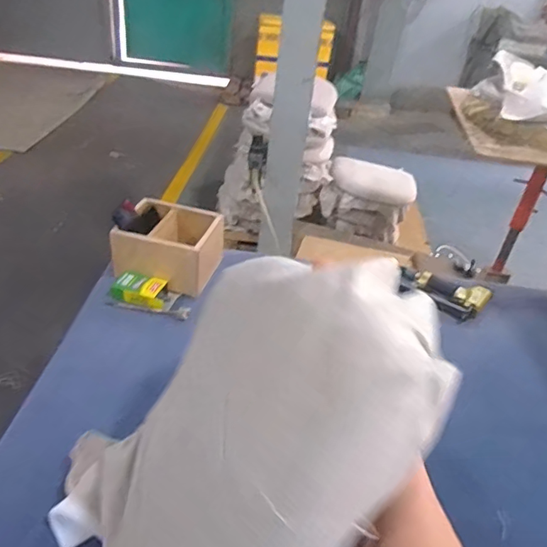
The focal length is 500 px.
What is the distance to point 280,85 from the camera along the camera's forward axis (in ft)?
5.35

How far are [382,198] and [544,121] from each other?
3.613ft

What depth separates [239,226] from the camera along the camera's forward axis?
2727 millimetres

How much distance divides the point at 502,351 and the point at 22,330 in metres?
1.86

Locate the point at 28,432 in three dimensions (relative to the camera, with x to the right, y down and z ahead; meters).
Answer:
(-0.424, 0.275, 0.839)

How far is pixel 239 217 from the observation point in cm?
269.1

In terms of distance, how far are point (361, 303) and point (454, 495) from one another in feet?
2.03

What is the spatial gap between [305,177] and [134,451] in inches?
75.22

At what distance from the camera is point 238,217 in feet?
8.84

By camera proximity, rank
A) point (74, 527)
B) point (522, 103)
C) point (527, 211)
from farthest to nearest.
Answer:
point (527, 211)
point (522, 103)
point (74, 527)

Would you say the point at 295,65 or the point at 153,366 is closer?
the point at 153,366

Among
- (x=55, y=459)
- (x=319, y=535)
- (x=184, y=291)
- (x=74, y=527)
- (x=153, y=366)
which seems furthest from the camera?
(x=184, y=291)

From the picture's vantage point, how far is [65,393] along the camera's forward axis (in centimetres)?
91.0

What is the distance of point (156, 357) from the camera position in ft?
3.34

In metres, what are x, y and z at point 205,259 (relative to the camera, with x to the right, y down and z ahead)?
(-0.155, -0.031, 1.134)

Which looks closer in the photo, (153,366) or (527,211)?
(153,366)

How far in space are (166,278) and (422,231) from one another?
2.02 meters

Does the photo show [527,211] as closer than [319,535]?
No

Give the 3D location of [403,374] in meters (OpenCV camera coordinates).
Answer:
(0.093, 0.073, 0.363)

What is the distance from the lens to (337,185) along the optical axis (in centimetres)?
260.7

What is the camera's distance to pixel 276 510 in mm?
368

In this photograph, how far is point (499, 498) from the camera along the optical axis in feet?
2.75

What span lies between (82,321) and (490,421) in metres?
0.84
